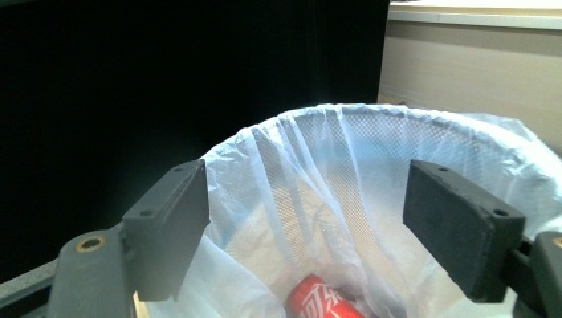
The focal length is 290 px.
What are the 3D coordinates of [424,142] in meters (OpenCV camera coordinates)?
(0.121, -0.014, 0.241)

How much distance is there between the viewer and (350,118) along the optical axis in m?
0.27

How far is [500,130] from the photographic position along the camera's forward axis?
0.636ft

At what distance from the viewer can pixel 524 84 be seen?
1.18m

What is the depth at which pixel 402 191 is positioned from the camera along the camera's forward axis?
0.28m

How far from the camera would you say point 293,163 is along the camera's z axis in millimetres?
274

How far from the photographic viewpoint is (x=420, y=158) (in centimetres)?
25.0

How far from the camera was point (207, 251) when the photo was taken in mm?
202

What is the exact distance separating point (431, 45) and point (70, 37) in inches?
57.13

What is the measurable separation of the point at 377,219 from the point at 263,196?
0.415ft

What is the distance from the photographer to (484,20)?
115.6cm

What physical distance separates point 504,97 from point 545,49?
8.90 inches

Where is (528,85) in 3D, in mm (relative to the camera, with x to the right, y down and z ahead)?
(1012, -299, 1168)

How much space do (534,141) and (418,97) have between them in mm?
1519

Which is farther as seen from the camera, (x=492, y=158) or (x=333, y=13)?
(x=333, y=13)

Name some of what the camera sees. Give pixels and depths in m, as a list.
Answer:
- red drink can (325,301): 0.332 m
- bag (332,172): 0.291 m

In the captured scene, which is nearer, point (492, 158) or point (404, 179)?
point (492, 158)

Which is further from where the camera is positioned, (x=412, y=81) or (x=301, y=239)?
(x=412, y=81)
